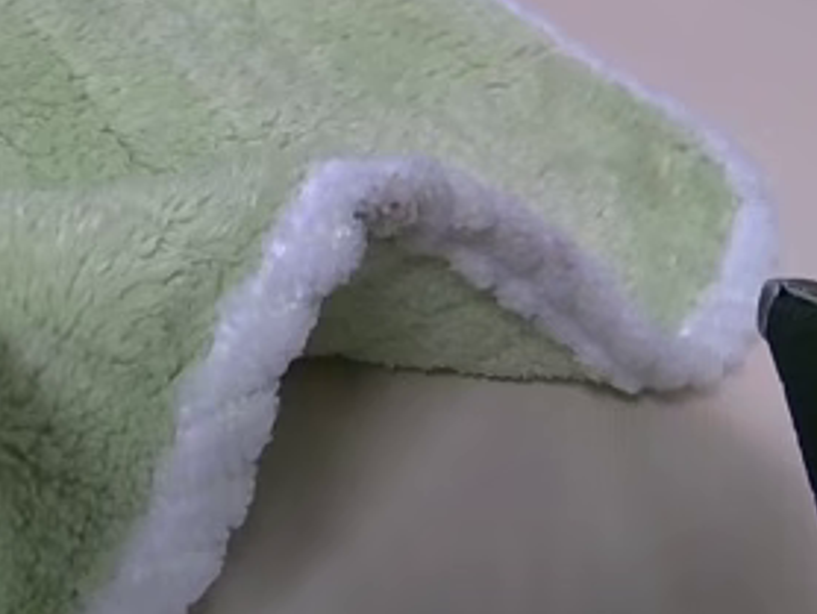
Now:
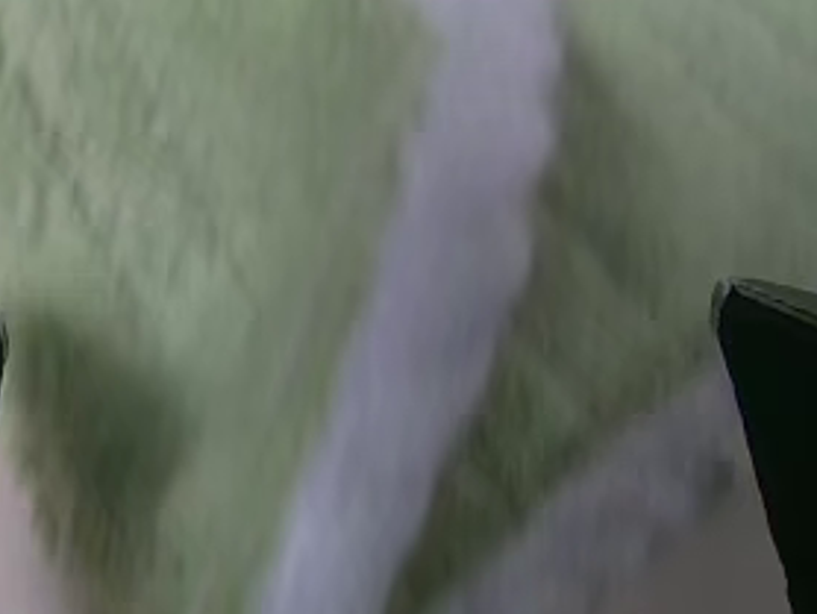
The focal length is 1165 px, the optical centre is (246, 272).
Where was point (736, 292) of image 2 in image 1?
on the gripper
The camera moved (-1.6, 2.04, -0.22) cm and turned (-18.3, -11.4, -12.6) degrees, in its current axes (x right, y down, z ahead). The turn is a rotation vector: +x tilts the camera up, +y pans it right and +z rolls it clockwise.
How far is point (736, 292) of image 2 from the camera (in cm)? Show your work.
Same point in image 1: it moves with the camera, so can't triangulate
Depth by eye: about 9.5 cm
